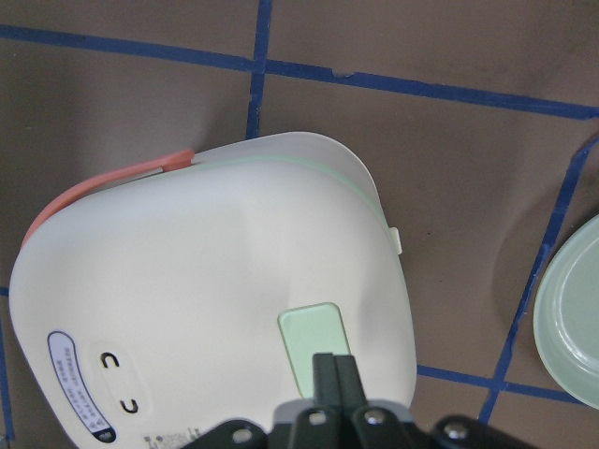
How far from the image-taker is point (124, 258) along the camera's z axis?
0.179 metres

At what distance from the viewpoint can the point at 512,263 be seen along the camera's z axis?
0.348 m

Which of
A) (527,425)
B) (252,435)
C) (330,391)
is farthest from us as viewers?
(527,425)

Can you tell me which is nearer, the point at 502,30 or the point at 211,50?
the point at 502,30

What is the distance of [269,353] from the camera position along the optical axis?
182mm

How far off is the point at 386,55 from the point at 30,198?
32.7cm

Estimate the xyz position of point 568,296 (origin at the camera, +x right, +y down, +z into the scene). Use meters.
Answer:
(0.205, 0.058, 0.335)

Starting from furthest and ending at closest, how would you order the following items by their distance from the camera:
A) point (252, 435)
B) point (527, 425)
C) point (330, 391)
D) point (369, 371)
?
1. point (527, 425)
2. point (369, 371)
3. point (330, 391)
4. point (252, 435)

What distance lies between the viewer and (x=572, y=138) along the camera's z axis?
0.313 m

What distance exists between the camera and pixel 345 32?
1.010ft

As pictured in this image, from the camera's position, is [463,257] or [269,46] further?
[463,257]

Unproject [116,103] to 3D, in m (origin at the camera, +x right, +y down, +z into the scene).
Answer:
(-0.150, -0.094, 0.345)

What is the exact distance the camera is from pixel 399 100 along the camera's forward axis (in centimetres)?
31.9

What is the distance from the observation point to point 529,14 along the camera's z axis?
0.291 metres

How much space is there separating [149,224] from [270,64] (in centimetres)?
19.0

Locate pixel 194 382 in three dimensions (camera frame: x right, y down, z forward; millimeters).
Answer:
(-49, 71, 191)

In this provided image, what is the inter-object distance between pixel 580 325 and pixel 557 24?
22.9 centimetres

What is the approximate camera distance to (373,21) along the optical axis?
0.304 metres

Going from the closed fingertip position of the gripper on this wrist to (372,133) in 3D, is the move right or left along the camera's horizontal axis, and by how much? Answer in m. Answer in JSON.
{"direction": "right", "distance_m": 0.040}

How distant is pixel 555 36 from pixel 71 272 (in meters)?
0.326

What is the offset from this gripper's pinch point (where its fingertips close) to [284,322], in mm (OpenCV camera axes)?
(-19, -19, 18)

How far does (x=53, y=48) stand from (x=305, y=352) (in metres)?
0.315

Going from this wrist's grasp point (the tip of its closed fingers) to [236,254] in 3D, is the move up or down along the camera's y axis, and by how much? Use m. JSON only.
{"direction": "up", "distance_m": 0.047}

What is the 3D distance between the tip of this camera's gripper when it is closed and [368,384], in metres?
0.033

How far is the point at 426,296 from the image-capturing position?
36.7 centimetres

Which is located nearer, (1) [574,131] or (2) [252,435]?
(2) [252,435]

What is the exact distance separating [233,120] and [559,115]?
0.786 feet
